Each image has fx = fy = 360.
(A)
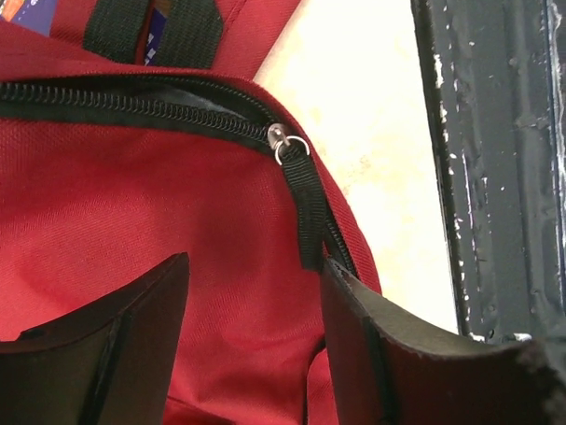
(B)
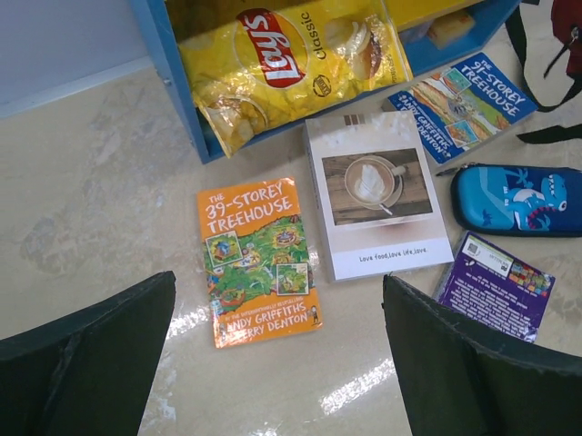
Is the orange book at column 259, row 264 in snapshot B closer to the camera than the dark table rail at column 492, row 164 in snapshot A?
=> no
